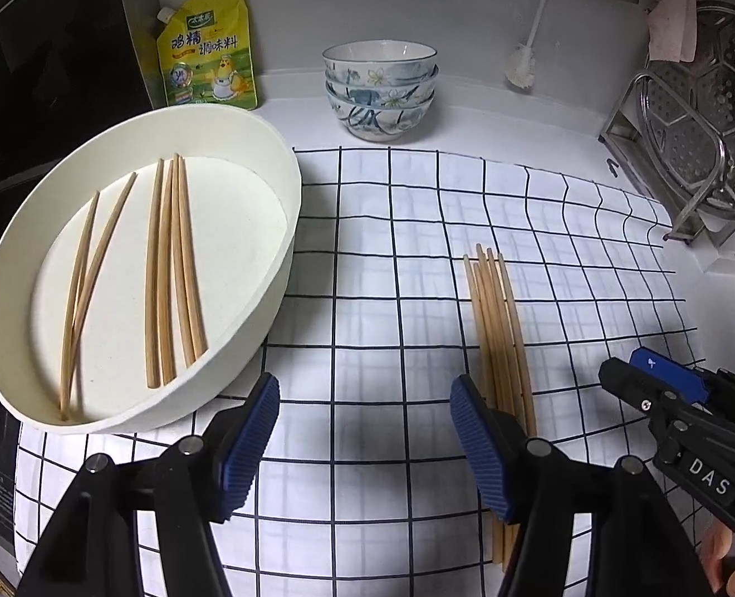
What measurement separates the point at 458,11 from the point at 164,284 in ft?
1.449

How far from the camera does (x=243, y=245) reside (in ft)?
0.794

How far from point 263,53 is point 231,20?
6.7 centimetres

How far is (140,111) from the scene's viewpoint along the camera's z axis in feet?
1.020

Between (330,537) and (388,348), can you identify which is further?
(388,348)

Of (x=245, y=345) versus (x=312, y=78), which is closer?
(x=245, y=345)

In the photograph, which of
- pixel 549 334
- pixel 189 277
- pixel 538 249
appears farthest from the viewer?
pixel 538 249

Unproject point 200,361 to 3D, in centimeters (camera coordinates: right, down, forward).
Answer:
(-7.5, 2.9, 14.0)

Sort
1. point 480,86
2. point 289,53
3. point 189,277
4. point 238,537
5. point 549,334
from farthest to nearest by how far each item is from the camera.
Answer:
point 480,86, point 289,53, point 549,334, point 189,277, point 238,537

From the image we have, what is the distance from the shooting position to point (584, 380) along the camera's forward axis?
9.10 inches

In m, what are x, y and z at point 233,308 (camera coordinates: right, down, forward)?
(-0.089, 0.007, 0.216)

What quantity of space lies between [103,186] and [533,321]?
43.5 centimetres

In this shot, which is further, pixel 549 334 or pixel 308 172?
pixel 308 172

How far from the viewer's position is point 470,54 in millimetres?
352

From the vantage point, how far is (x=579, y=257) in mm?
293

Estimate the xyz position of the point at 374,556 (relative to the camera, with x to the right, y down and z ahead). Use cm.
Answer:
(0.5, 15.8, 16.5)

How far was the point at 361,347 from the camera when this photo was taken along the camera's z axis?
23.5 cm

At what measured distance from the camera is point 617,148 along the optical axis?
1.287ft

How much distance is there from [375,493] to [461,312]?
14.6 centimetres

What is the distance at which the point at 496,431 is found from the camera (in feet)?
0.274

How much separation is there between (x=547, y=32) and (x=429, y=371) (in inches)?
18.14

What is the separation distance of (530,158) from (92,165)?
1.663 feet

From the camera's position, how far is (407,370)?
0.751 feet
